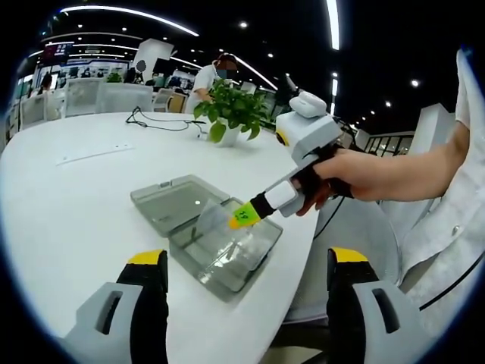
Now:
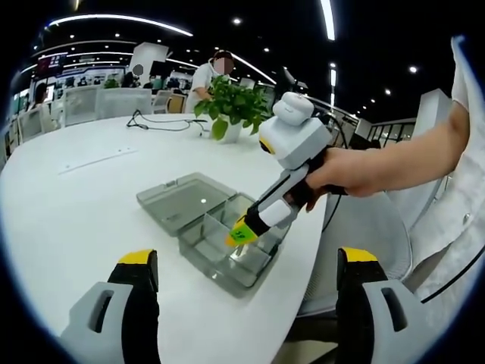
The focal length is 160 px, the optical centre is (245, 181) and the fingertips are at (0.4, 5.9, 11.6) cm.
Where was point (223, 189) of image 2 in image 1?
[216, 193]
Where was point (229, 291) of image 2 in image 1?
[217, 295]
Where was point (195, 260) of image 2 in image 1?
[184, 262]
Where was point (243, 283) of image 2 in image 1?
[231, 288]
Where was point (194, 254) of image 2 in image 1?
[184, 256]
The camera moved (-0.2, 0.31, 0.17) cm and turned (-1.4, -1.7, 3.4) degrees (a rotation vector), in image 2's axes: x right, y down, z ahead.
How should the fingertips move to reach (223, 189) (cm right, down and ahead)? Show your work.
Match in image 1: (216, 193)
Lens distortion: small
Corrected for the turn = (216, 193) rotated by (1.4, 1.7, -3.4) degrees = (222, 191)
Disparity in y = 191 - 189 = 2 px, too small to triangulate
Estimated depth ≈ 32.4 cm
Right of the camera ≈ -4.6 cm
Down from the camera ≈ 1.8 cm
From the fingertips = (right, down, depth) - fingertips = (-4.6, 1.8, 32.4) - (0.4, 5.9, 11.6) = (-5.0, -4.1, 20.8) cm
Between the fingers? no
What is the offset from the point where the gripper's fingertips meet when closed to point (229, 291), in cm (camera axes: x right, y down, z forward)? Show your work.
Match in image 1: (217, 295)
Lens distortion: too large to triangulate
Estimated depth ≈ 17.2 cm
Right of the camera ≈ -2.2 cm
Down from the camera ≈ 14.4 cm
From the fingertips = (right, down, depth) - fingertips = (-2.2, 14.4, 17.2) - (0.4, 5.9, 11.6) = (-2.6, 8.5, 5.6) cm
Between the fingers? no
